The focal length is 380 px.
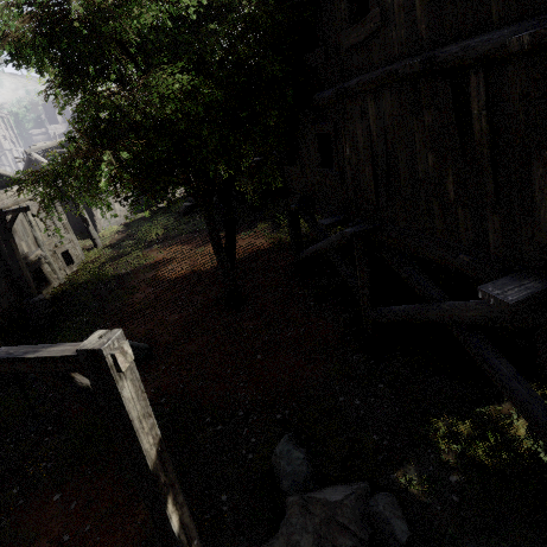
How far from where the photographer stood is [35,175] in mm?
6855

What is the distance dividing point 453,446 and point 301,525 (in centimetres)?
293

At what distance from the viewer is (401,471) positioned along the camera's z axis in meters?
6.97

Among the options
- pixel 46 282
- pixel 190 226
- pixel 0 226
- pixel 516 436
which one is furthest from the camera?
pixel 190 226

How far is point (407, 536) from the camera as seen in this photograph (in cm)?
574

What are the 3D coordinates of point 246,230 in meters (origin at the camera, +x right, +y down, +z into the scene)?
(-1.53, -2.33, 19.47)

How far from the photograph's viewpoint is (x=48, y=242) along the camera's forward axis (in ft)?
58.1

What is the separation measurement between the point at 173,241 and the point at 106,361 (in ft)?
58.0

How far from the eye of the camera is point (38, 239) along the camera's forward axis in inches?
669

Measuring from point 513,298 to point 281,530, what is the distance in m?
4.73

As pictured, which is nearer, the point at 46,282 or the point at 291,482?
the point at 291,482

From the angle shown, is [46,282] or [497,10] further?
[46,282]

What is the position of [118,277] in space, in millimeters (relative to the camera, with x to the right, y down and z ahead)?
(-7444, 79, 17397)

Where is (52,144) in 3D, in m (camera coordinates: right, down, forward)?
(-16.07, -9.45, 25.13)

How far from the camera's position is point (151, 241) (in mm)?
21175

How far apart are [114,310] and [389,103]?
12.3 m

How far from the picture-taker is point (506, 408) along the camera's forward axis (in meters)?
7.70

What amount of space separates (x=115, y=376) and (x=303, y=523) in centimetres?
454

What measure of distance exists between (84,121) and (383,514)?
7.60 meters

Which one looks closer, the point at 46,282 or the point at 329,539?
the point at 329,539

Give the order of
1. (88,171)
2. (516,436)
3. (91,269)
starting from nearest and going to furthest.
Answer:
(88,171) < (516,436) < (91,269)

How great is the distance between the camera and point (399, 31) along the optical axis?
563 centimetres

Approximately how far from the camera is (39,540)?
7004 millimetres
